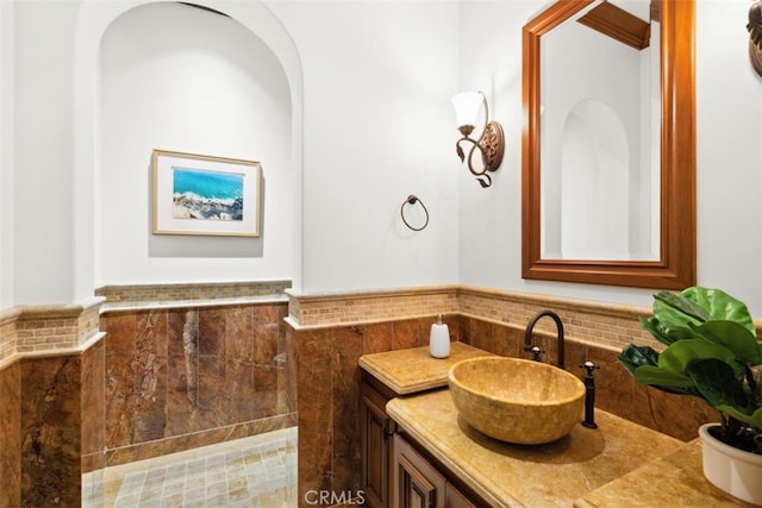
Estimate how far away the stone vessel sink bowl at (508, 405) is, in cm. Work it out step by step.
Edges: (449, 389), (583, 409)
Actual size: about 39.2 cm
Size in pixels = sqrt((583 - 449)^2 + (409 - 389)^2) = 135 px
Focal length: about 330 px
Distance = focal length * actual size / size in pixels = 330 * 39.2 / 135 = 95.8 cm
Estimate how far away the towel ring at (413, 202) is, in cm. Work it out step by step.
Edges: (414, 194), (414, 231)
Actual size: about 19.7 cm
Size in pixels = 231 - 194 = 37 px
Distance = focal length * actual size / size in pixels = 330 * 19.7 / 37 = 175.7 cm
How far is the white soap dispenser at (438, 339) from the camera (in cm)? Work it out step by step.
Edges: (440, 314), (439, 359)
Actual size: about 21.5 cm
Size in pixels = sqrt((440 - 439)^2 + (359 - 314)^2) = 45 px
Distance = focal length * actual size / size in pixels = 330 * 21.5 / 45 = 157.7 cm
